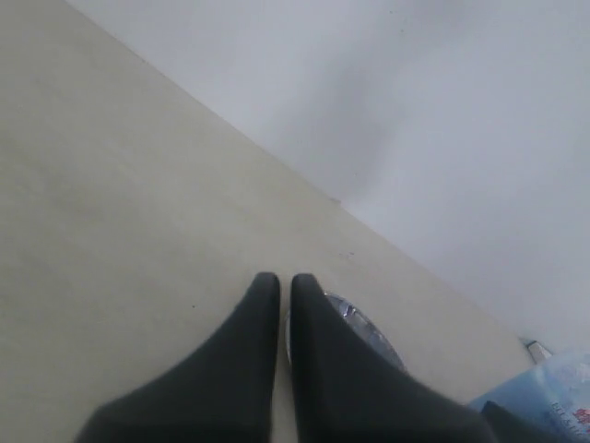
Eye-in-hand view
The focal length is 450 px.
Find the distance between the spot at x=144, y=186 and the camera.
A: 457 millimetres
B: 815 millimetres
A
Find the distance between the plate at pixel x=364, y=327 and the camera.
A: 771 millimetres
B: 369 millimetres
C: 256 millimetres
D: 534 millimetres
D
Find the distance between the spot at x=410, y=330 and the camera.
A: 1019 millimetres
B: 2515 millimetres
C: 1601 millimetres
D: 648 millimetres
D
